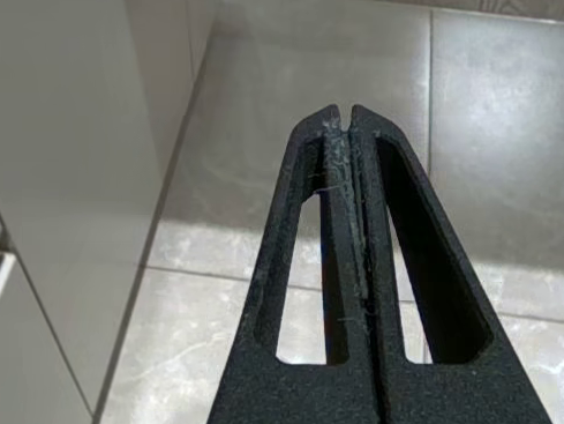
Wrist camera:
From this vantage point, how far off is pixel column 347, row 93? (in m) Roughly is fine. 1.25 meters
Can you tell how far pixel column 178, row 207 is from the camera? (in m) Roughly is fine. 1.09 meters
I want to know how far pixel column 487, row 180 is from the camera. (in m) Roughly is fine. 1.15 meters
